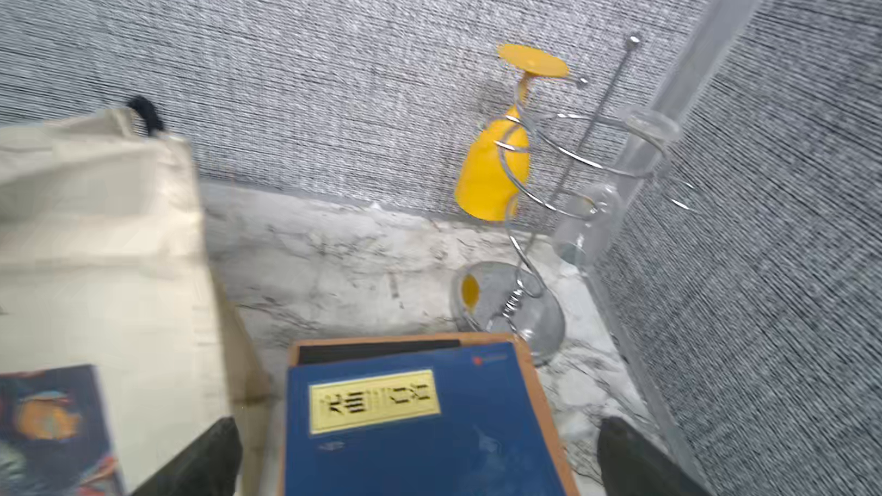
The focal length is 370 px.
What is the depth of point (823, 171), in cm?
37.6
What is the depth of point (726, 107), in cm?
48.2
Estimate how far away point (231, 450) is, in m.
0.090
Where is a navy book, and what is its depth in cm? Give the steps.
Position in the image: (426, 469)
Endpoints: (283, 467), (562, 452)
Span in the image = sqrt((562 - 283)^2 + (467 - 452)^2) = 279 px
True span: about 20.1 cm
Distance from the camera = focal length * true span / span in the image = 370 * 20.1 / 279 = 26.7 cm
